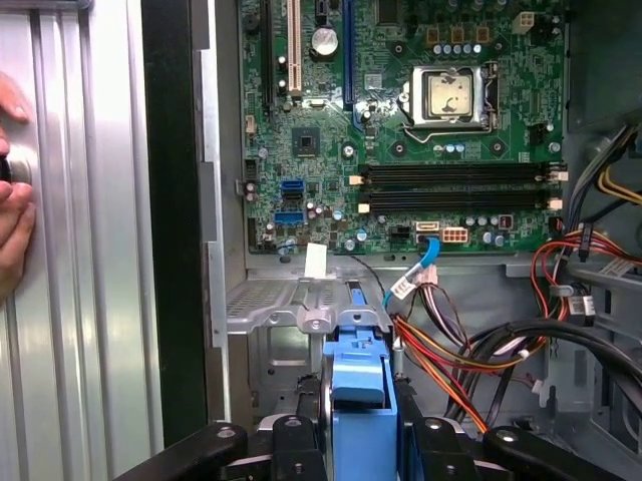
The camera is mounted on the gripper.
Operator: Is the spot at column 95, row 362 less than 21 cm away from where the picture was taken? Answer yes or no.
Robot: no
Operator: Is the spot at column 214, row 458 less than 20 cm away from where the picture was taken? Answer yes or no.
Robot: yes
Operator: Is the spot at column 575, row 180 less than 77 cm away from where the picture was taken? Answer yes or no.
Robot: yes
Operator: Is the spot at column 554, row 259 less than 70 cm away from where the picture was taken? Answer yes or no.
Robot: yes
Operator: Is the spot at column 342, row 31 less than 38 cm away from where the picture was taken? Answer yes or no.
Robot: yes
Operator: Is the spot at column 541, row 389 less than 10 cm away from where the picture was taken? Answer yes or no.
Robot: no
